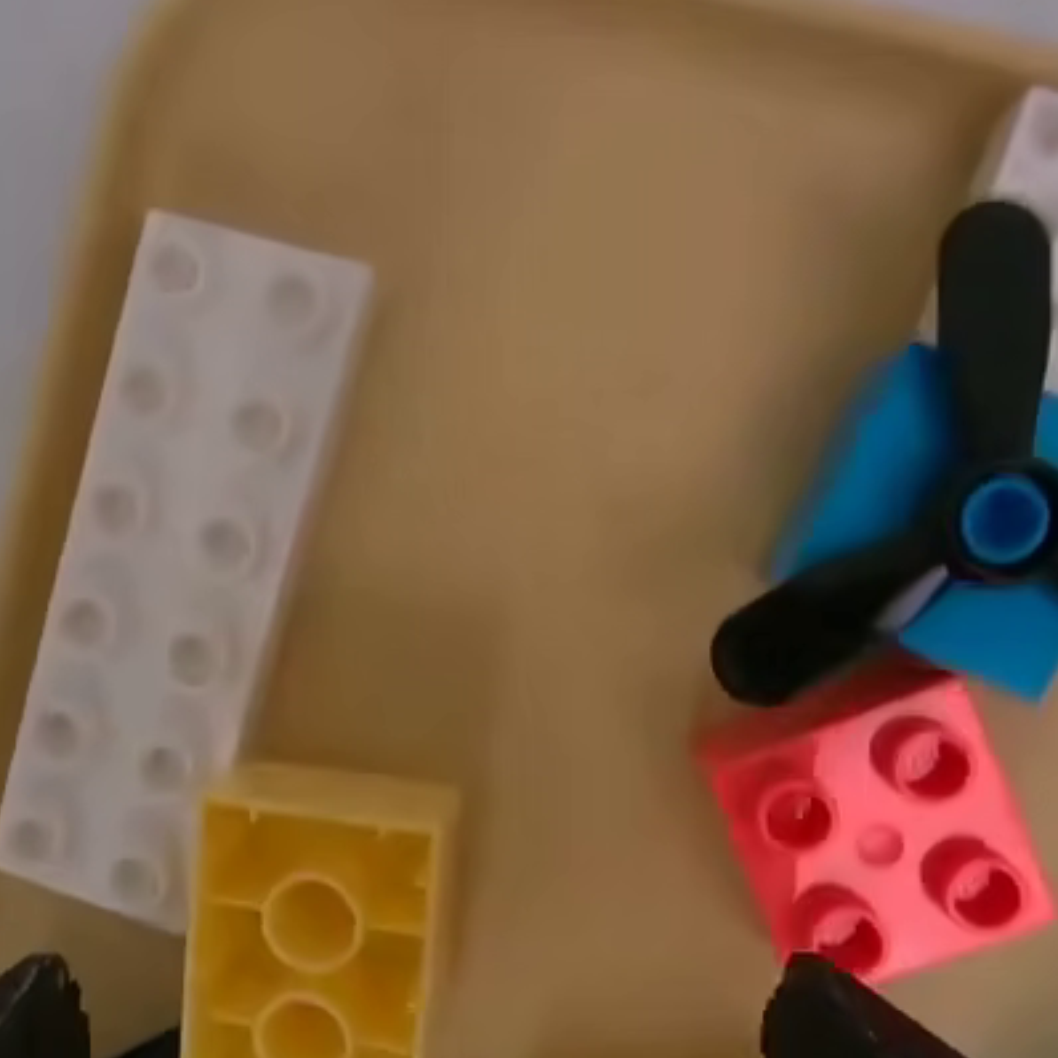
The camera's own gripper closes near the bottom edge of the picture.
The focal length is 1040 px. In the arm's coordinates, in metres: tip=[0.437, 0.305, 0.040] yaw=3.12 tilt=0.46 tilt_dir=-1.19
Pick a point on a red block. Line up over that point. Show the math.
Red block: pixel (881, 841)
Where the gripper would land: (488, 860)
Gap right in the image ≈ 0.049 m
Gap up in the image ≈ 0.009 m
Image right, in the arm's axes = (cos(yaw), sin(yaw)) = (cos(3.12), sin(3.12)) = (-1.000, 0.022)
Image up, in the arm's axes = (-sin(yaw), cos(yaw)) = (-0.022, -1.000)
Move = gap right · image right + gap up · image up = 0.049 · (-1.000, 0.022) + 0.009 · (-0.022, -1.000) = (-0.049, -0.008) m
New position = tip + move = (0.437, 0.305) + (-0.049, -0.008) = (0.388, 0.297) m
Distance to move = √((-0.049)² + (-0.008)²) = 0.050 m
Lined up before moving (within 0.02 m)? 0.050 ≥ 0.02, so no
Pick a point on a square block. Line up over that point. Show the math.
Square block: pixel (1006, 639)
Where the gripper would land: (488, 860)
Gap right in the image ≈ 0.062 m
Gap up in the image ≈ 0.033 m
Image right, in the arm's axes = (cos(yaw), sin(yaw)) = (cos(3.12), sin(3.12)) = (-1.000, 0.022)
Image up, in the arm's axes = (-sin(yaw), cos(yaw)) = (-0.022, -1.000)
Move = gap right · image right + gap up · image up = 0.062 · (-1.000, 0.022) + 0.033 · (-0.022, -1.000) = (-0.063, -0.032) m
New position = tip + move = (0.437, 0.305) + (-0.063, -0.032) = (0.374, 0.273) m
Distance to move = √((-0.063)² + (-0.032)²) = 0.071 m
Lined up before moving (within 0.02 m)? 0.071 ≥ 0.02, so no
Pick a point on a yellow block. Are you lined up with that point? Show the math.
Yellow block: pixel (320, 881)
Where the gripper would land: (488, 860)
Gap right in the image ≈ -0.019 m
Gap up in the image ≈ 0.002 m
Image right, in the arm's axes = (cos(yaw), sin(yaw)) = (cos(3.12), sin(3.12)) = (-1.000, 0.022)
Image up, in the arm's axes = (-sin(yaw), cos(yaw)) = (-0.022, -1.000)
Move = gap right · image right + gap up · image up = -0.019 · (-1.000, 0.022) + 0.002 · (-0.022, -1.000) = (0.019, -0.002) m
New position = tip + move = (0.437, 0.305) + (0.019, -0.002) = (0.456, 0.303) m
Distance to move = √(0.019² + (-0.002)²) = 0.019 m
Lined up (within 0.02 m)? 0.019 < 0.02, so yes
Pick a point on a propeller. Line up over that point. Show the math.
Propeller: pixel (1000, 522)
Where the gripper would land: (488, 860)
Gap right in the image ≈ 0.059 m
Gap up in the image ≈ 0.046 m
Image right, in the arm's axes = (cos(yaw), sin(yaw)) = (cos(3.12), sin(3.12)) = (-1.000, 0.022)
Image up, in the arm's axes = (-sin(yaw), cos(yaw)) = (-0.022, -1.000)
Move = gap right · image right + gap up · image up = 0.059 · (-1.000, 0.022) + 0.046 · (-0.022, -1.000) = (-0.060, -0.045) m
New position = tip + move = (0.437, 0.305) + (-0.060, -0.045) = (0.377, 0.260) m
Distance to move = √((-0.060)² + (-0.045)²) = 0.075 m
Lined up before moving (within 0.02 m)? 0.075 ≥ 0.02, so no
